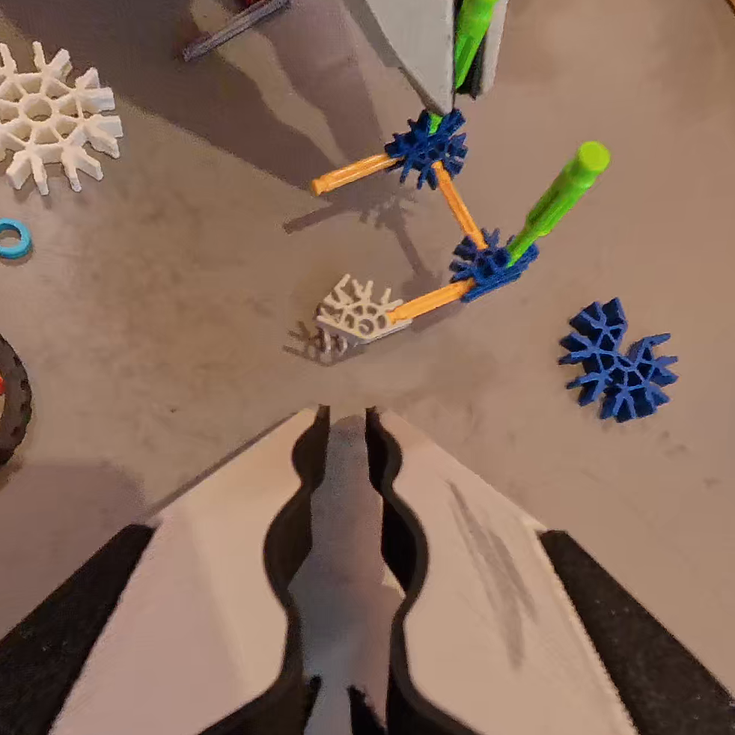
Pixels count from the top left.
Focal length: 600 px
Compute the depth of the grey connector at (358, 313) in camera coordinates. Report lengths in centimetres. Digits only.
15.7
Please identify which of pixel (489, 711) and the white snowflake connector at (35, 117) is nearest the camera.
pixel (489, 711)
Length of the straight line joining pixel (358, 352) and the white snowflake connector at (35, 117), in centimetres? Digits only.
10.2
Check if pixel (285, 138) is closer to camera than pixel (61, 336).
No.
